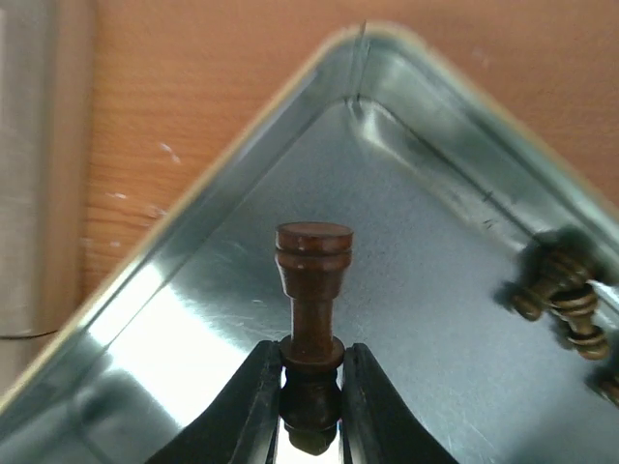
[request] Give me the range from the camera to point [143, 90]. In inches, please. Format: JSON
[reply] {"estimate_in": 6.3}
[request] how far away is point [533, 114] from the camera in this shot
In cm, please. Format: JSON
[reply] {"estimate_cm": 15.6}
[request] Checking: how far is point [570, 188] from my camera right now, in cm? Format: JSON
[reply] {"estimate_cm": 10.9}
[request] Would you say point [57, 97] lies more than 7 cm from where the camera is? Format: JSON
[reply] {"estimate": true}
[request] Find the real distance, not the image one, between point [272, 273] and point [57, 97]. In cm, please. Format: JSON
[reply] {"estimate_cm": 10.5}
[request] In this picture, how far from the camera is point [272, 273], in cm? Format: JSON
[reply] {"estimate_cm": 15.5}
